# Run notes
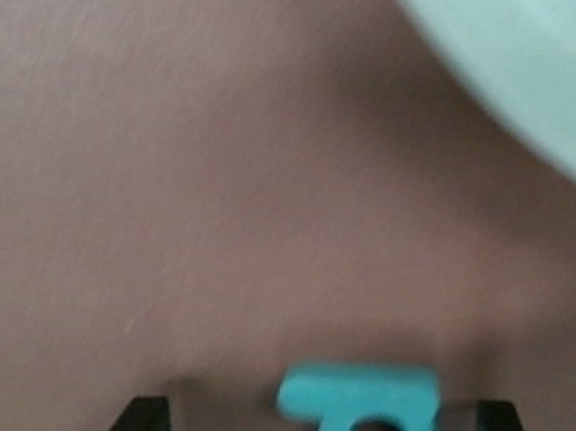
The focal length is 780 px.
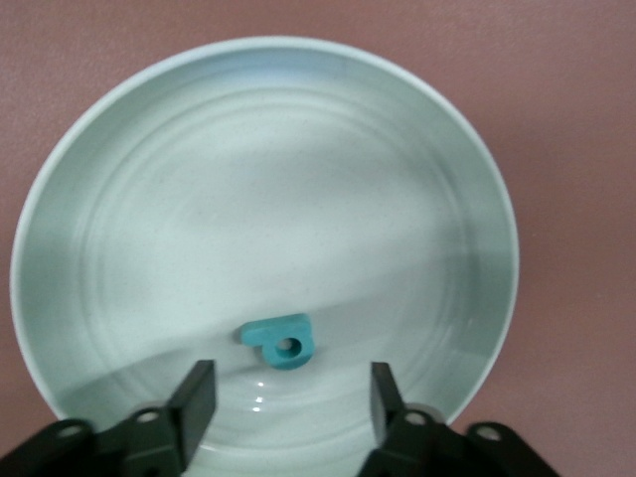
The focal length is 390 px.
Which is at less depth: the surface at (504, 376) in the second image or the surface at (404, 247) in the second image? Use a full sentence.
Of the two, the surface at (504, 376) in the second image and the surface at (404, 247) in the second image, the one nearest the camera is the surface at (404, 247) in the second image.
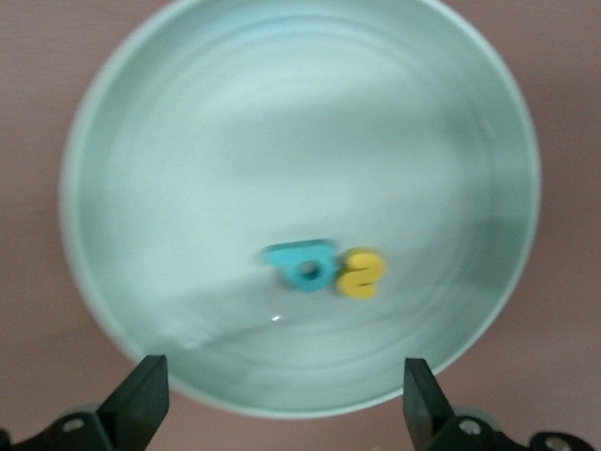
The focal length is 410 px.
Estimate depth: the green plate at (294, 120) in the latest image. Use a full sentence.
The camera sees the green plate at (294, 120) in the latest image at a depth of 7 inches.
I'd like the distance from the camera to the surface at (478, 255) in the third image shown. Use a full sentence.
The distance between the lens and the surface at (478, 255) in the third image shown is 8 inches.
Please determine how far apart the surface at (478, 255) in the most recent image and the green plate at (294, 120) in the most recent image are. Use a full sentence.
The surface at (478, 255) in the most recent image and the green plate at (294, 120) in the most recent image sit about 4 inches from each other.
